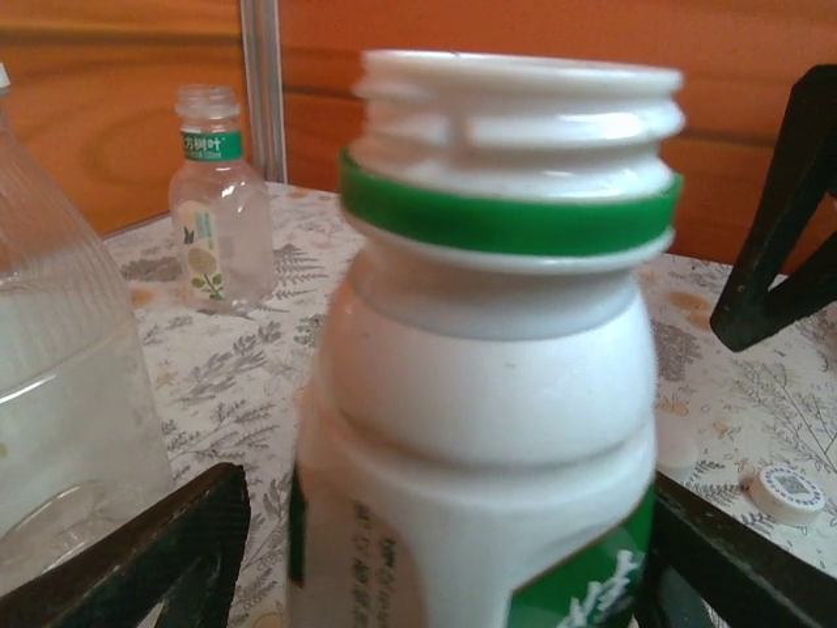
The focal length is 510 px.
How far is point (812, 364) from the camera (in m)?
0.383
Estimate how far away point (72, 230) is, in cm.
13.6
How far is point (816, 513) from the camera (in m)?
0.247
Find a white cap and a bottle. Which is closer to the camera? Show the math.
White cap: pixel (782, 493), depth ≈ 25.1 cm
Bottle: pixel (219, 199), depth ≈ 35.5 cm
Depths: 25.1 < 35.5
Closer: white cap
